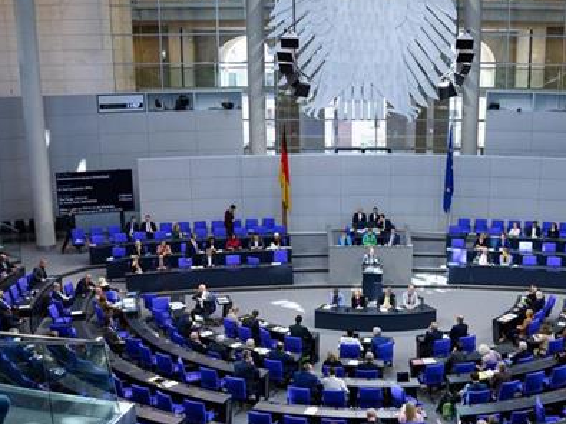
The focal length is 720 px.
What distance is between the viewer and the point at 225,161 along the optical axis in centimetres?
2012

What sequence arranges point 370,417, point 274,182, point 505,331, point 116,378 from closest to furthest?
point 370,417
point 116,378
point 505,331
point 274,182

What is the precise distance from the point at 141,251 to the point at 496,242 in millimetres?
8876

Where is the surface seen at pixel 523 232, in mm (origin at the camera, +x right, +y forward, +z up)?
(6301, 18403, -543)

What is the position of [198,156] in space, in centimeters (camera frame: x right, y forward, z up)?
(-232, 2060, 154)

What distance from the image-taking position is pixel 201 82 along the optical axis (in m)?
22.6

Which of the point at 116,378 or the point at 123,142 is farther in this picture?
the point at 123,142

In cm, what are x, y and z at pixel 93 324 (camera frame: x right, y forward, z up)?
(-343, 1367, -206)

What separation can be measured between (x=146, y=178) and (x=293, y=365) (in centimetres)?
900

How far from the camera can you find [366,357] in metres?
12.3

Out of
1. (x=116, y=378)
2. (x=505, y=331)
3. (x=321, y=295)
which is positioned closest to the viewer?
(x=116, y=378)

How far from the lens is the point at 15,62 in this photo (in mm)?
21979

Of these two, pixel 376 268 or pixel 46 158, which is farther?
pixel 46 158

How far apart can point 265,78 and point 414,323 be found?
32.0 feet

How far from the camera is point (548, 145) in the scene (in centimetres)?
2074

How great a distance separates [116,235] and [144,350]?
791 cm

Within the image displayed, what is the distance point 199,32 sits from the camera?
22241mm

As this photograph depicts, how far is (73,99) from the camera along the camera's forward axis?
21.4 meters

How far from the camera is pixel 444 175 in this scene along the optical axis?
64.3 ft

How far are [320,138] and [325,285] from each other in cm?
609

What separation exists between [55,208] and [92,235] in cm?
237

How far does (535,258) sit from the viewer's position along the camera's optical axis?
17.2 m

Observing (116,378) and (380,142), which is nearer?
(116,378)
